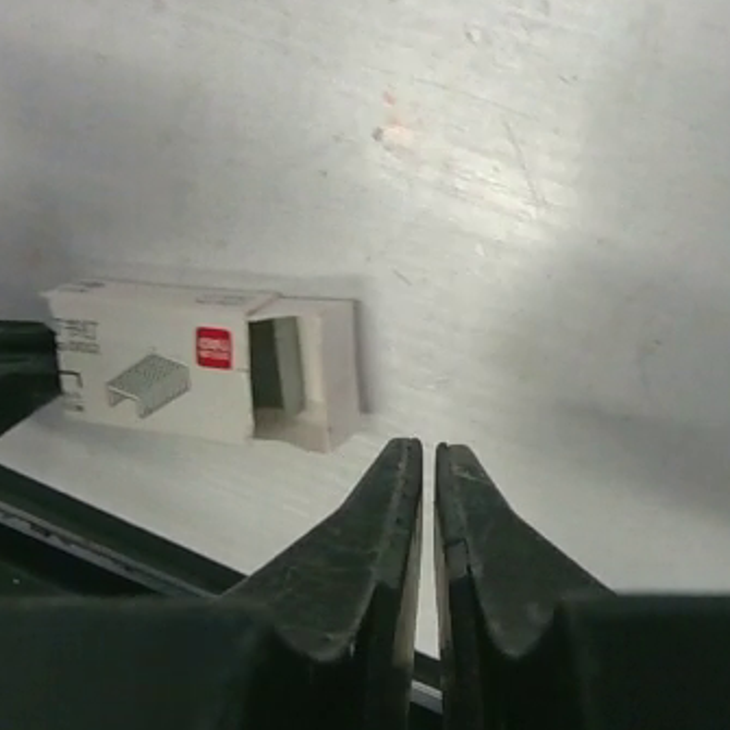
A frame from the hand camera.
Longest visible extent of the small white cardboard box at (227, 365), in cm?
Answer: about 6.7cm
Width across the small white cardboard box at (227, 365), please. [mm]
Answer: about 31mm
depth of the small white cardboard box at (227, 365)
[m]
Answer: about 0.177m
